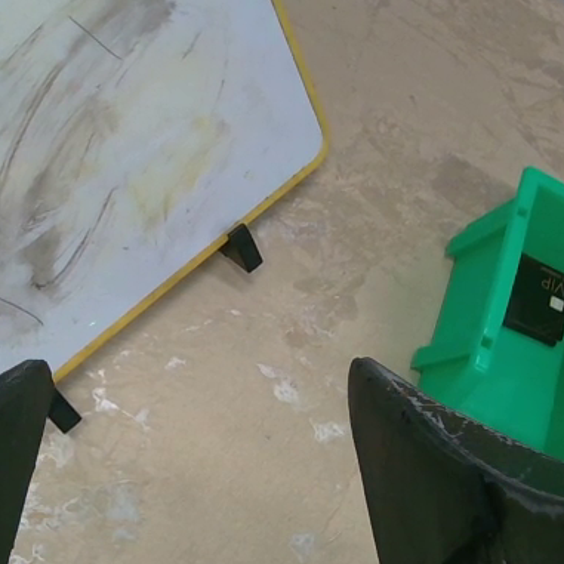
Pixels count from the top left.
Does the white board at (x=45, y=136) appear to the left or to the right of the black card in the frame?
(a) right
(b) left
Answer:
b
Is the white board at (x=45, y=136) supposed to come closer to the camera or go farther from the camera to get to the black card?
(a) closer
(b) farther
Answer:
b
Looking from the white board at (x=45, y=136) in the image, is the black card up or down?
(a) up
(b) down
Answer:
b
